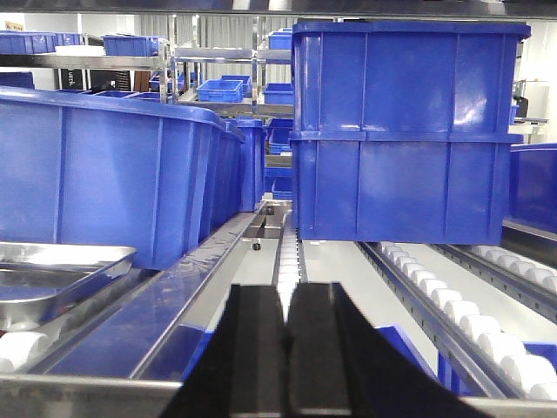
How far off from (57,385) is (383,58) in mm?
589

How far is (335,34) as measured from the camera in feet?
2.062

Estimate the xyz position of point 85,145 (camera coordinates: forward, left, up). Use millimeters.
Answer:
(428, 191, 49)

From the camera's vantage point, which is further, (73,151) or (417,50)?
(417,50)

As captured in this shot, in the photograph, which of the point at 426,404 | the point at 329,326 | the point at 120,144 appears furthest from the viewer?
the point at 120,144

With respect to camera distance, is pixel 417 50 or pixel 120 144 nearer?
pixel 120 144

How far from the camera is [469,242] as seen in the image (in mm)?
670

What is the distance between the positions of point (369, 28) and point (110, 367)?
1.874 feet

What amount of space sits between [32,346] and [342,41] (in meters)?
0.545

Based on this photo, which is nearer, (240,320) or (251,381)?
(251,381)

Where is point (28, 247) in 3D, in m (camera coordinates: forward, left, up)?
(0.412, 0.238, -0.050)

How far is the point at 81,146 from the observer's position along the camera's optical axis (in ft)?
1.406

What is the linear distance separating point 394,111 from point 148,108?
1.222 ft

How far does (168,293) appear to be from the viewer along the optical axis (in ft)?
1.025

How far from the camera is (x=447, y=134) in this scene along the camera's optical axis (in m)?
0.636

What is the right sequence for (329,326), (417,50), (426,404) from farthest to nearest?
(417,50), (329,326), (426,404)

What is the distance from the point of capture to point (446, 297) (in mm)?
429

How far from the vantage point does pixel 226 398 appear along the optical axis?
71 millimetres

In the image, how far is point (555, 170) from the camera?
617 mm

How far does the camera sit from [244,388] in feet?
0.241

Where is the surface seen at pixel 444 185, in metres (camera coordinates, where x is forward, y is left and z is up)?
(0.650, -0.249, 0.016)

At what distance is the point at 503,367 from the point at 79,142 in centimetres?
41.0

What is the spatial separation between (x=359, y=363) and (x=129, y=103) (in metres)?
0.396
